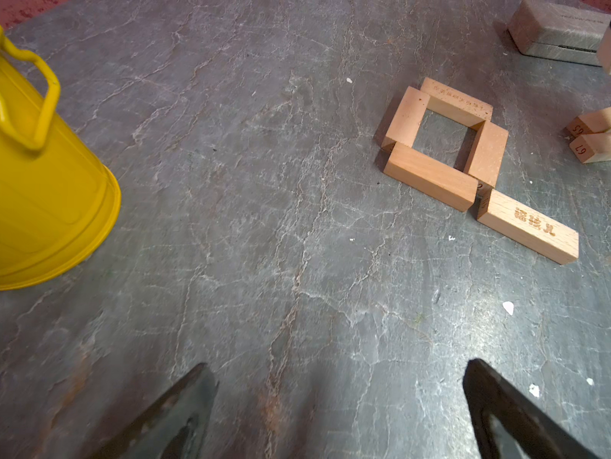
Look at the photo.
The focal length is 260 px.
I'm trying to aim at the block at (509, 217) — tell me the sideways and up/down shift.
Answer:
Right by 137 mm; up by 1 mm.
Tell me how much farther the gripper must advance to line up with the block at (509, 217).
Answer:
126 mm.
